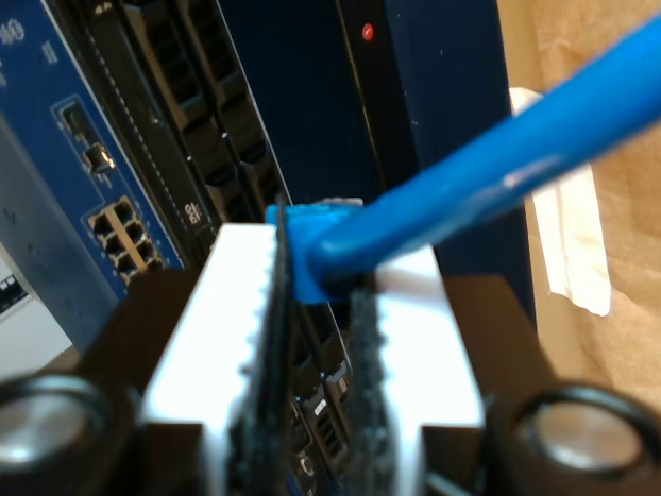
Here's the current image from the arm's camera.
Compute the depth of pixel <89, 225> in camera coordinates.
0.359 metres
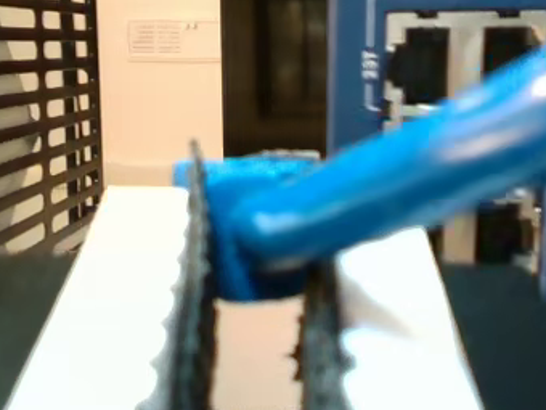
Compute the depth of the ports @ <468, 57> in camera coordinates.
0.163 metres
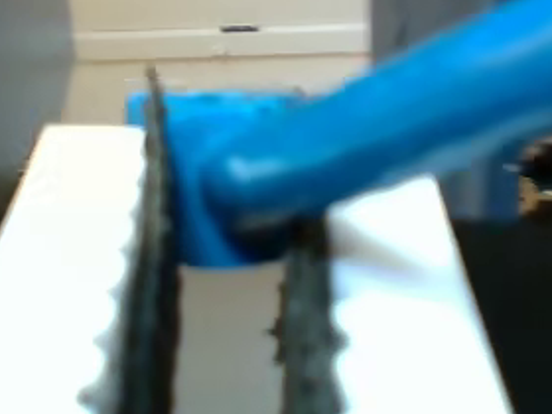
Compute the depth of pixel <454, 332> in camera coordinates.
0.081 metres
